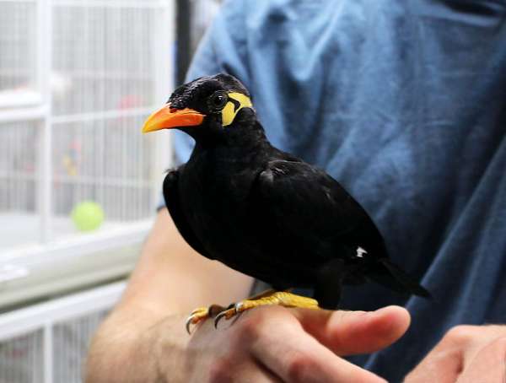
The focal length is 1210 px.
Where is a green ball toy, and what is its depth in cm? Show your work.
Pixel: (88, 216)
Endpoints: (72, 218), (103, 213)
Span in the image = √((103 - 72)² + (218 - 213)²) = 31 px
True span ≈ 5.5 cm
Depth = focal length × true span / span in the image = 1210 × 5.5 / 31 = 214.7 cm
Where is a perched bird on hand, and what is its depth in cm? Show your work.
Pixel: (266, 206)
Endpoints: (163, 107), (428, 294)
Span in the image = √((428 - 163)² + (294 - 107)²) = 324 px
True span ≈ 19.6 cm
Depth = focal length × true span / span in the image = 1210 × 19.6 / 324 = 73.2 cm
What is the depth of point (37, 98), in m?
1.93
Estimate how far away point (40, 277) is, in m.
1.85
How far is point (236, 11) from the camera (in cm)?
134.2
